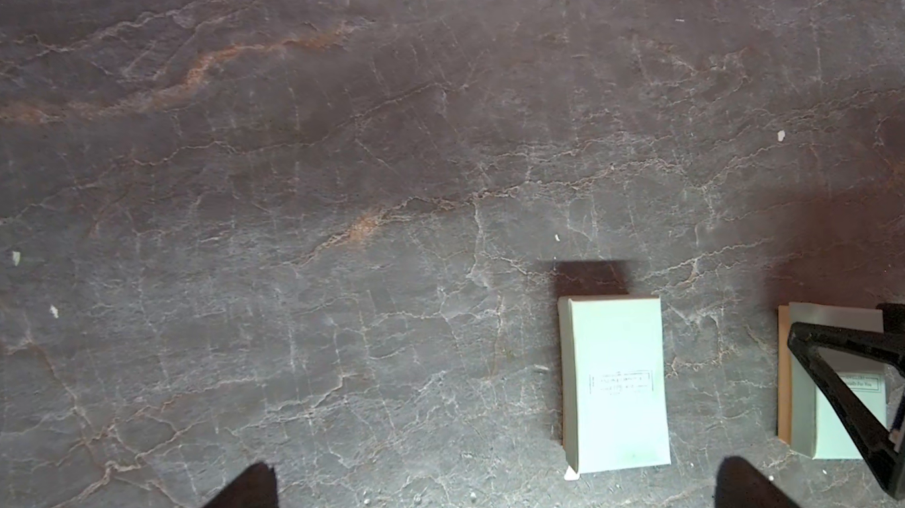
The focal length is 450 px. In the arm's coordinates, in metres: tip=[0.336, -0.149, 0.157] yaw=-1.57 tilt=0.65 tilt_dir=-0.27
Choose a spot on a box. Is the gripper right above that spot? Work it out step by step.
Box: at (609, 328)
Where the gripper would land: (442, 375)
Offset right in the image ≈ 0.082 m
Offset up in the image ≈ 0.024 m
Image right, in the arm's axes = (cos(yaw), sin(yaw)) = (cos(-1.57), sin(-1.57)) = (0.001, -1.000)
Image up, in the arm's axes = (-sin(yaw), cos(yaw)) = (1.000, 0.001)
Move = offset right · image right + offset up · image up = 0.082 · (0.001, -1.000) + 0.024 · (1.000, 0.001) = (0.024, -0.082) m
Goal = tip + move = (0.336, -0.149) + (0.024, -0.082) = (0.360, -0.231) m
Length of the move = √(0.024² + (-0.082)²) = 0.085 m
Lined up (within 0.02 m)? 0.085 ≥ 0.02, so no
